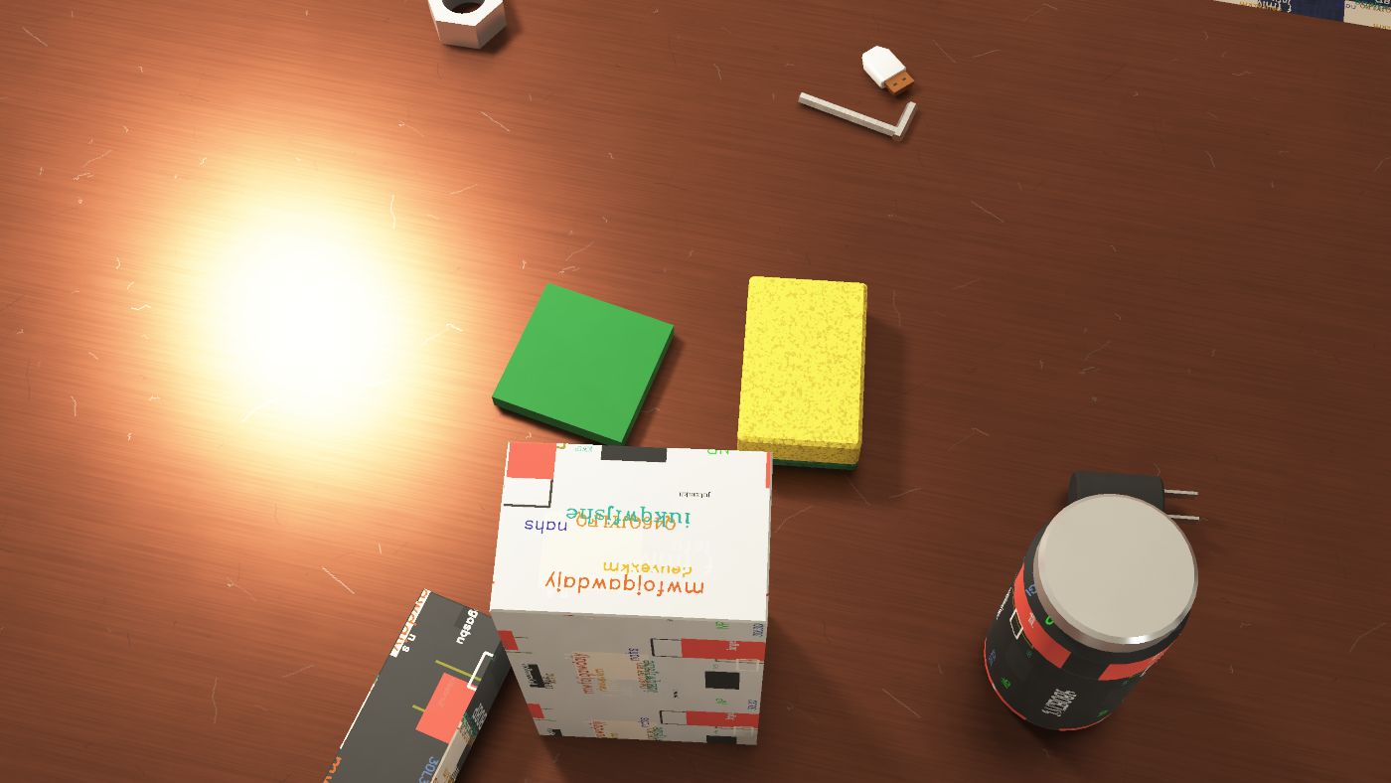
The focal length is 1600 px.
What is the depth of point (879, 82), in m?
0.878
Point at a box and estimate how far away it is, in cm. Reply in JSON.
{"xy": [636, 588], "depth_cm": 56.9}
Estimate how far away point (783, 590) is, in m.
0.756
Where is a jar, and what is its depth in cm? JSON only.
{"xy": [1090, 611], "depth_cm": 61.4}
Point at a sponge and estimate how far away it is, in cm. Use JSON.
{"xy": [804, 372], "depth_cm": 77.5}
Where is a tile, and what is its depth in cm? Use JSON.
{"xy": [583, 366], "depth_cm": 79.9}
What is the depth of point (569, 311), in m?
0.812
